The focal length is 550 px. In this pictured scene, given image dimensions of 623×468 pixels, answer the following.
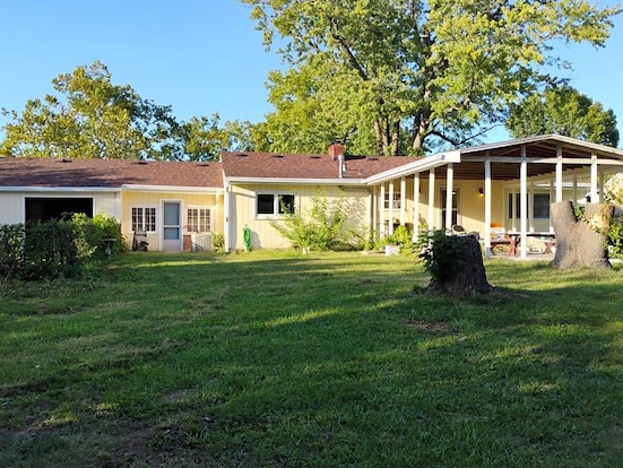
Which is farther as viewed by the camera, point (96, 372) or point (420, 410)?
point (96, 372)

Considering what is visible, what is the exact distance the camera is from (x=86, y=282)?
10.0 metres

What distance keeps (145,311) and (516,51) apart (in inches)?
1042

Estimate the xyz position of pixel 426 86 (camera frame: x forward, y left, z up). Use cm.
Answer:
(3016, -632, 809)

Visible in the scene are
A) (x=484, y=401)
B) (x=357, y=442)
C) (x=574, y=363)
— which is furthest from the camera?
(x=574, y=363)

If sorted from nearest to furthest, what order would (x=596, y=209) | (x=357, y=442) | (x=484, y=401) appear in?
(x=357, y=442) → (x=484, y=401) → (x=596, y=209)

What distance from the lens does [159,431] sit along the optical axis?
11.2 feet

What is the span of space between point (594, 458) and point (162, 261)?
1300cm

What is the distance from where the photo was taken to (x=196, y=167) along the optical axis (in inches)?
901

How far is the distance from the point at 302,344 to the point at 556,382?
234 cm

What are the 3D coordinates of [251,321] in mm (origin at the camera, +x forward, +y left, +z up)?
(6614, 728, -1064)

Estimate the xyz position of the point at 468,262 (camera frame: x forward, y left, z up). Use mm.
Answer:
(7888, -2253, -414)

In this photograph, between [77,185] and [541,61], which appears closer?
[77,185]

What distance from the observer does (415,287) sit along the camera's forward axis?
8.49 metres

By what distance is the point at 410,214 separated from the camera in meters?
20.5

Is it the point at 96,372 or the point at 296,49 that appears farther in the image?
the point at 296,49

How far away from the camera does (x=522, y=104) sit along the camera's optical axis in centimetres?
3111

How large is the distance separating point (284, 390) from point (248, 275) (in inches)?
294

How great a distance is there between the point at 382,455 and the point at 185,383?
1.82 m

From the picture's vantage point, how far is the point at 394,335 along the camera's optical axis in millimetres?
5935

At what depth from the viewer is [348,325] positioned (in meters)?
6.39

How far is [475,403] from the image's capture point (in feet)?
13.2

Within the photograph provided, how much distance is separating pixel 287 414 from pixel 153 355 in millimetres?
1939
